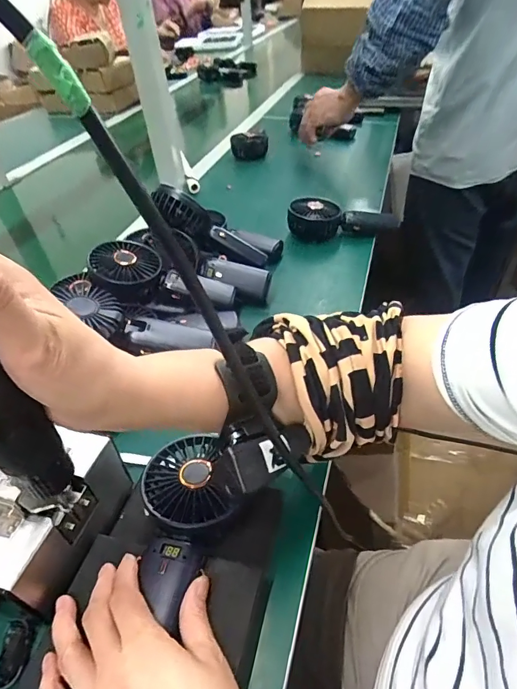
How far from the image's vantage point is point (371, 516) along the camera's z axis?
0.642 m

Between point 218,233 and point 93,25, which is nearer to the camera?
point 218,233

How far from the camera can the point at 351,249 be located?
27.70 inches

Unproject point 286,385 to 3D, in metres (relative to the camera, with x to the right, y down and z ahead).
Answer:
(0.019, 0.029, 0.290)

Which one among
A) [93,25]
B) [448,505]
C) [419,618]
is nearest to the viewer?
[419,618]

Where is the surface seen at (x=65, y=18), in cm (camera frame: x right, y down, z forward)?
(-73.5, -123.5, 183.0)

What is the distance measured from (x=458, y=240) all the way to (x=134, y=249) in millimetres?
775

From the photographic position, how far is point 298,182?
3.264 ft

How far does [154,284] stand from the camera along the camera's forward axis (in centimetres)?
55.8

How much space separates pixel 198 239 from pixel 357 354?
42.4cm

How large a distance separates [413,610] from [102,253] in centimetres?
53.9

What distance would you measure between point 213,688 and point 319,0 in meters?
1.610

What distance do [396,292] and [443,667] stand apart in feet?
3.148

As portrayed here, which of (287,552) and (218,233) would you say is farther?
(218,233)

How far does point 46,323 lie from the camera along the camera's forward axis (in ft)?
0.636

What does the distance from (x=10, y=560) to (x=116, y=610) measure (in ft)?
0.266

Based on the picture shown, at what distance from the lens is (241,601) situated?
28.8 cm

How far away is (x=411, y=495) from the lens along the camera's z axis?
0.622 m

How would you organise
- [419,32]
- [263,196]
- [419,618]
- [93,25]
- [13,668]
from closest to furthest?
[13,668], [419,618], [419,32], [263,196], [93,25]

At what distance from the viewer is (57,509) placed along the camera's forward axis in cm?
29.7

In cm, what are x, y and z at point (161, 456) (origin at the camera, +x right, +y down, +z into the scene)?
(-8.2, 9.6, 35.9)

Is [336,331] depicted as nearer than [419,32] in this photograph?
Yes

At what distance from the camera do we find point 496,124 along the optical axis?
2.893ft
